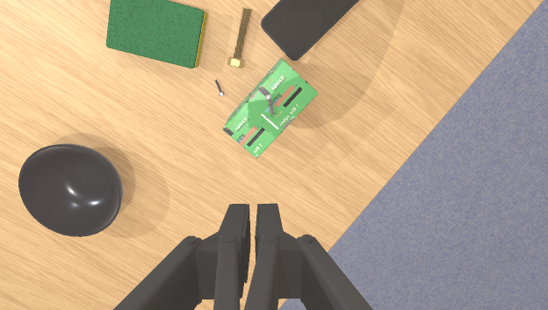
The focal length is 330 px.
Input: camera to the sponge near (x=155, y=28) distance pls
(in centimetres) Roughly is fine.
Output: 39 centimetres or so.
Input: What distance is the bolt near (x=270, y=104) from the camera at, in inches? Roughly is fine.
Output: About 14 inches from the camera.
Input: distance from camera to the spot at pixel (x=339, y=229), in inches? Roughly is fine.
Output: Roughly 20 inches from the viewpoint.
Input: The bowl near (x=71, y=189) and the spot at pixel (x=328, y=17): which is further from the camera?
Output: Probably the bowl near (x=71, y=189).
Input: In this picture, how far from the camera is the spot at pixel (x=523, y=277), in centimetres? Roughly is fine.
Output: The camera is 157 centimetres from the spot at pixel (x=523, y=277).
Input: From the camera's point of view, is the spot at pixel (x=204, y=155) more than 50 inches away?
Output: no
